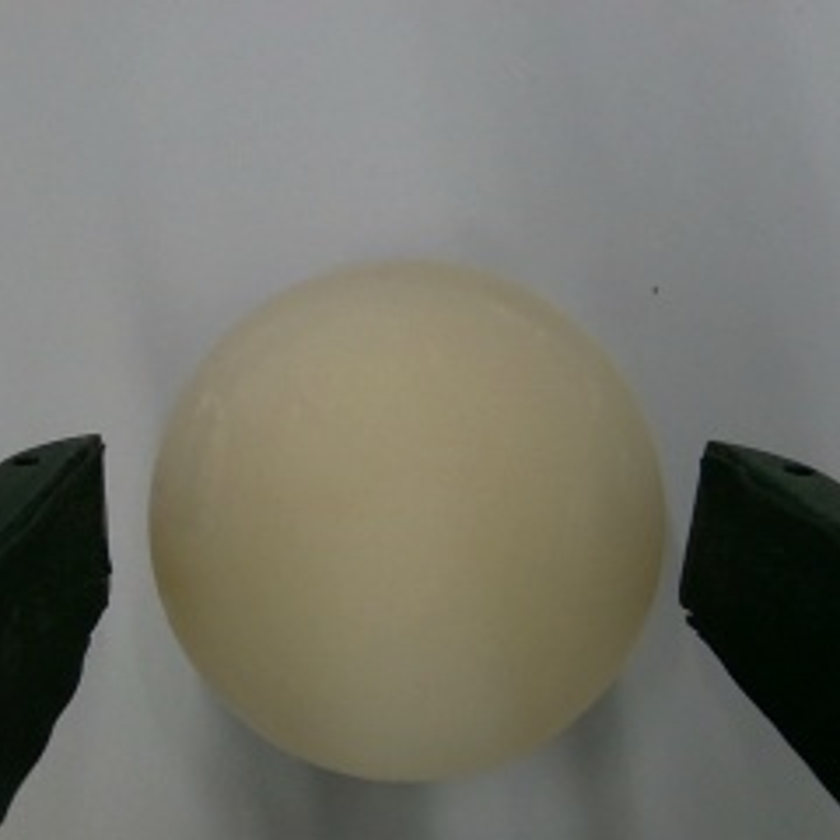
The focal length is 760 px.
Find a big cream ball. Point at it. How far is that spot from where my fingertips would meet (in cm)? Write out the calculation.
Where the fingertips would meet: at (381, 464), depth ≈ 11.2 cm
Big cream ball: at (407, 481), depth ≈ 8.9 cm
Ahead = object depth - fingertip depth = 8.9 - 11.2 = -2.3 cm
Right of the fingertips ≈ 0.1 cm
Down from the fingertips ≈ 0.1 cm
Straight-line distance = √(ahead² + right² + down²) = √((-2.3)² + 0.1² + 0.1²) = 2.3 cm
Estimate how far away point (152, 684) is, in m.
0.13
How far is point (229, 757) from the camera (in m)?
0.12
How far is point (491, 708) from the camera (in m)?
0.09
